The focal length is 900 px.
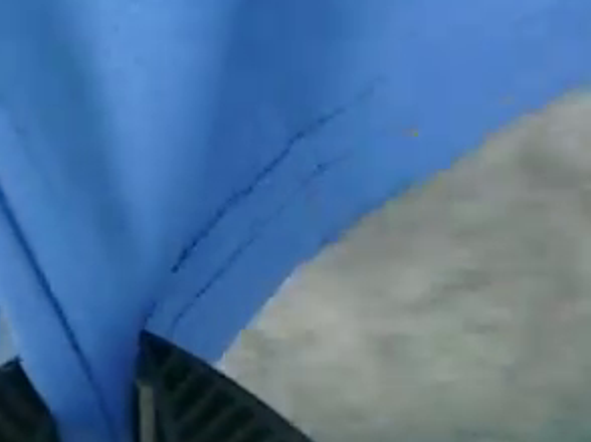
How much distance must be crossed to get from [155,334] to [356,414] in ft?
0.295

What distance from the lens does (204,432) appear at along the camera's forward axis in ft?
0.359

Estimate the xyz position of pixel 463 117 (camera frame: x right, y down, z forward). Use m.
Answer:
(0.031, -0.019, 0.172)

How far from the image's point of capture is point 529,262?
0.199 m

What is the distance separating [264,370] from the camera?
20.4 centimetres

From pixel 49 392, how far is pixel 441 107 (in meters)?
0.090

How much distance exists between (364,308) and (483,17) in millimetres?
67

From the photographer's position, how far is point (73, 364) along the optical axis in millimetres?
120

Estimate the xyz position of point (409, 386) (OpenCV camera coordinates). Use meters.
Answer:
(0.025, 0.037, 0.210)

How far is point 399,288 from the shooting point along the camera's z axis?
198mm

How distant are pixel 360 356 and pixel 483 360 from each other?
0.027 meters

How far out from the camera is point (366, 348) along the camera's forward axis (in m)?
0.204

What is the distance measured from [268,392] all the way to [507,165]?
0.236 ft

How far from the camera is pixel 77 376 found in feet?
0.393

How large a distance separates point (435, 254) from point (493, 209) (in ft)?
0.048

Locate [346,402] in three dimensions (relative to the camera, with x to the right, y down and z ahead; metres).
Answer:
(0.011, 0.041, 0.210)

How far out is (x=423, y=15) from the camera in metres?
0.163

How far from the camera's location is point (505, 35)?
16.8 centimetres
